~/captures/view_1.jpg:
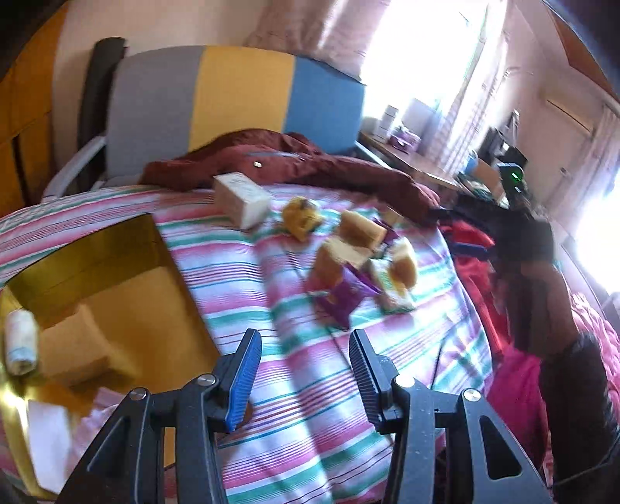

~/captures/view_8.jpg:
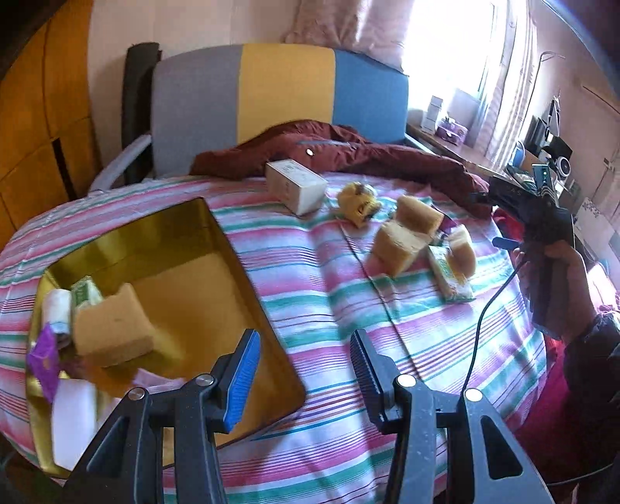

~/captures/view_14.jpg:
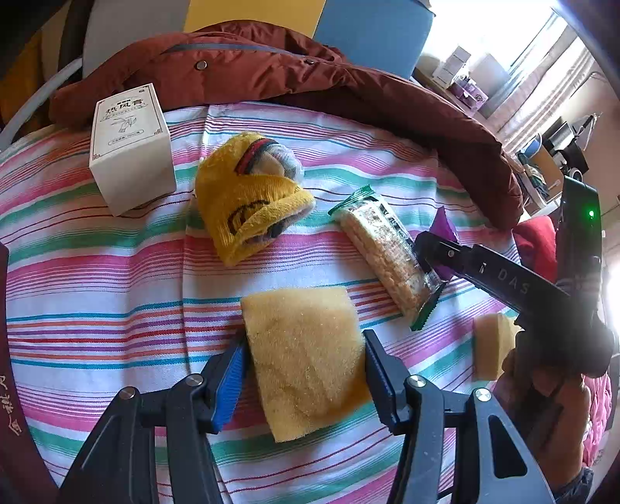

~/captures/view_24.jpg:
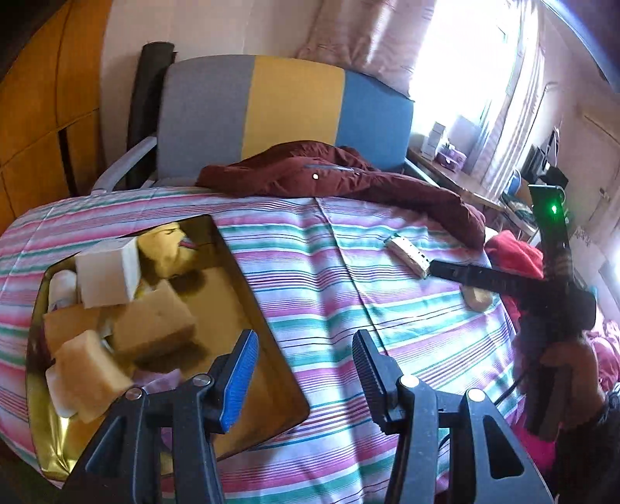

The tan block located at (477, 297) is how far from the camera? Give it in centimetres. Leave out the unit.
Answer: 33.6
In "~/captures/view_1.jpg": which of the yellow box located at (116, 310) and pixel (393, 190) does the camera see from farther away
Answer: pixel (393, 190)
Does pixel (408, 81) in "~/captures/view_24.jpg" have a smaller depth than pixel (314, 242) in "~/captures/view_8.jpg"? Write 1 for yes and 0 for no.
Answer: 0
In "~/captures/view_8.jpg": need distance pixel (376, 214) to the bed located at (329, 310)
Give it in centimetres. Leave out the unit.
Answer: 18.7
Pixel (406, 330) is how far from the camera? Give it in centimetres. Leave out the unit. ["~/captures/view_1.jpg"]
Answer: 30.5
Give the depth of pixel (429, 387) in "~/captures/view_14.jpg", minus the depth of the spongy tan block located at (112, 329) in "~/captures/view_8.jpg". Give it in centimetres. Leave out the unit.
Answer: -8.4
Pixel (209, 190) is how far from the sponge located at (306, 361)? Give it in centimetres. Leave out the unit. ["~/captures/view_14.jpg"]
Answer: 9.9
